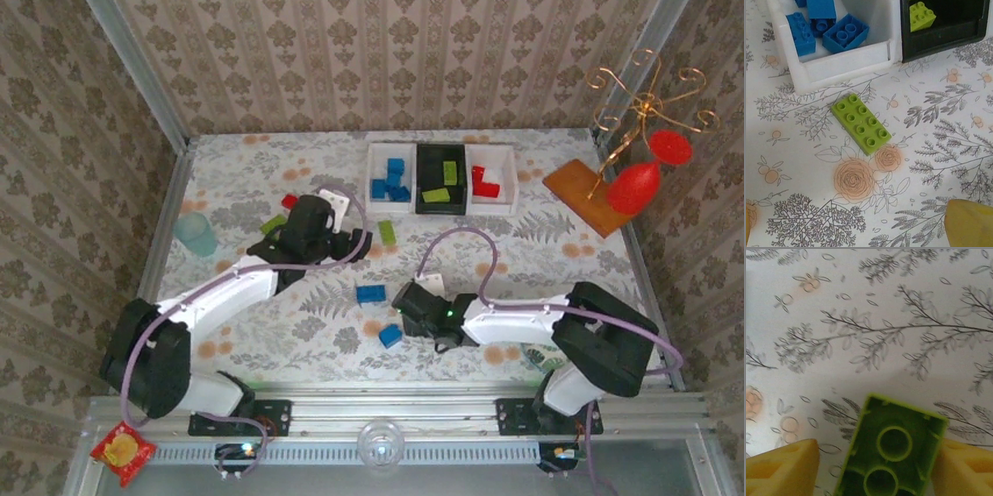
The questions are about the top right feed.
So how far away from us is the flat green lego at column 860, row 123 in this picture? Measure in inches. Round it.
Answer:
Approximately 10 in
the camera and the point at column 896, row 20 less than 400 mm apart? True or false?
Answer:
True
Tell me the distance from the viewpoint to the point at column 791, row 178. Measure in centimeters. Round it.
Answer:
Approximately 23 cm
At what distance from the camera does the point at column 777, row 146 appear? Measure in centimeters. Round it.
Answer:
Approximately 24 cm
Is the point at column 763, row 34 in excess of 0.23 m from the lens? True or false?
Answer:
True
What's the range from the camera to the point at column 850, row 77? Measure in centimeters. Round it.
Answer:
Approximately 26 cm
